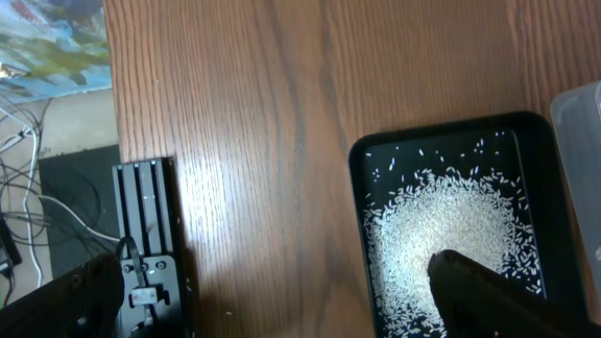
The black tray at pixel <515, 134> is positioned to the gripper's right.
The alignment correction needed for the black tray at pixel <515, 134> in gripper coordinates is 24.3 cm to the right and 6.1 cm down.
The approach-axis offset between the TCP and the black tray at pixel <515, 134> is 24.0 cm.
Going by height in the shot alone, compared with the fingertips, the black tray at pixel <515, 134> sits higher.
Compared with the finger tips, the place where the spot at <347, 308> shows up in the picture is lower.
